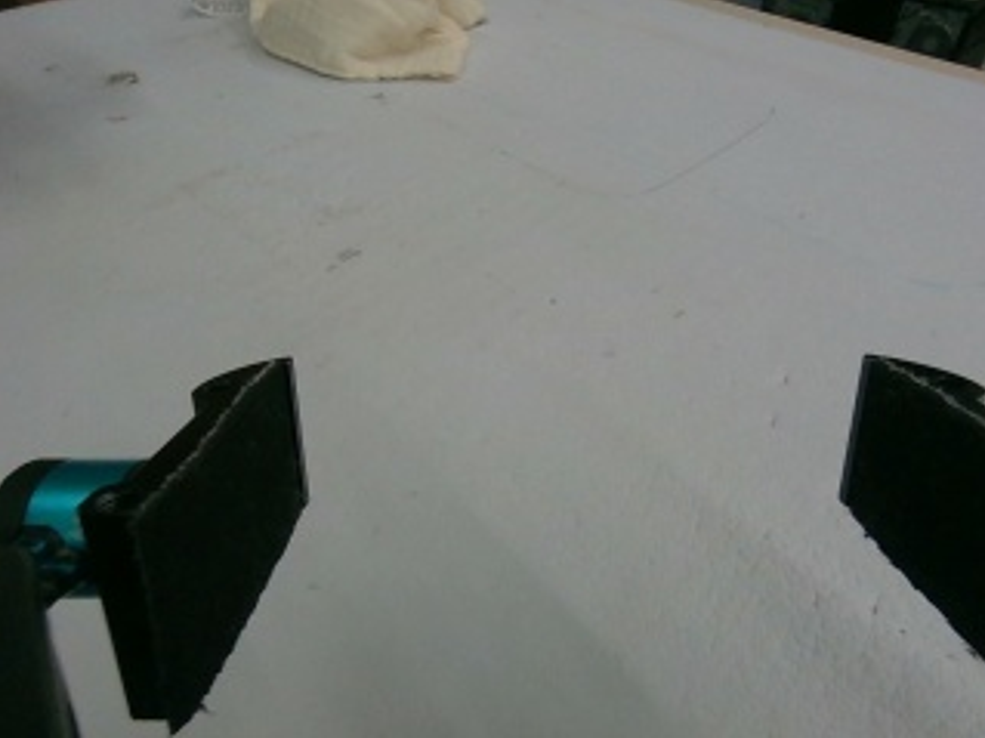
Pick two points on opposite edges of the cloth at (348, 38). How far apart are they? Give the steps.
Physical size ≈ 12.7 cm
Endpoints: (257, 38), (467, 38)
Size in the image = 467 − 257 = 210 px
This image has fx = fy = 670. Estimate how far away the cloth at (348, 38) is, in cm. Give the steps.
Distance = focal length × physical size ÷ size in the image = 670 × 12.7 ÷ 210 = 40.5 cm
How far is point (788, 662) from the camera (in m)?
0.149
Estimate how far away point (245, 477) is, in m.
0.083
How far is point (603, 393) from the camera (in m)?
0.208
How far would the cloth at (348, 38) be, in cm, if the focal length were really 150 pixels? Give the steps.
Distance = focal length × physical size ÷ size in the image = 150 × 12.7 ÷ 210 = 9.1 cm
